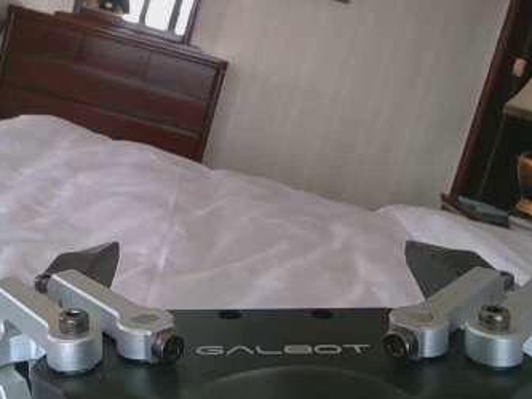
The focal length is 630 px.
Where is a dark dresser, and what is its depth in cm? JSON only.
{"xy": [125, 85], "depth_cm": 322.8}
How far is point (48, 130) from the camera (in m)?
1.604
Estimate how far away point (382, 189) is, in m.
3.819
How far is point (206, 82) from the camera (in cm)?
325.1
